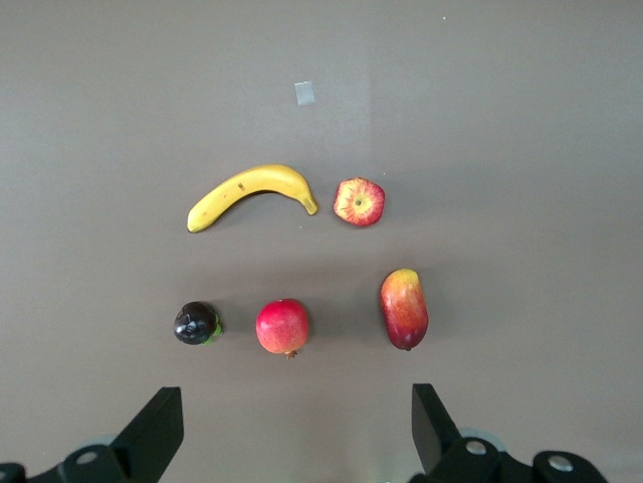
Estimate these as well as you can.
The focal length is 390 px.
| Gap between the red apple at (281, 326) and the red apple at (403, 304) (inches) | 4.2 inches |
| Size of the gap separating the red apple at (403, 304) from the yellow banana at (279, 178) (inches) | 5.6 inches |
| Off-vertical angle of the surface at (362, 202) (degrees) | 84 deg |
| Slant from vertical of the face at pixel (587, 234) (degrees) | 90 deg |
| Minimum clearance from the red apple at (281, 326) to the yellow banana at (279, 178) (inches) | 4.8 inches |
